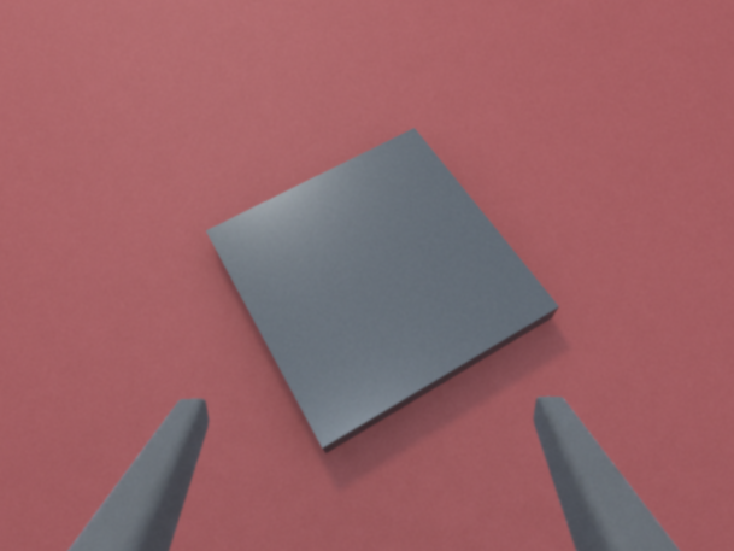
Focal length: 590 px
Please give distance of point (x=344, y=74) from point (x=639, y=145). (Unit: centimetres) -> about 12.0cm
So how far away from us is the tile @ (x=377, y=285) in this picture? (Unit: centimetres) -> about 19.0cm
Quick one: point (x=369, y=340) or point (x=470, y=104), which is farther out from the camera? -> point (x=470, y=104)
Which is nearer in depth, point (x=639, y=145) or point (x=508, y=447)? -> point (x=508, y=447)
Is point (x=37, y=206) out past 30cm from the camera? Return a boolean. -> false
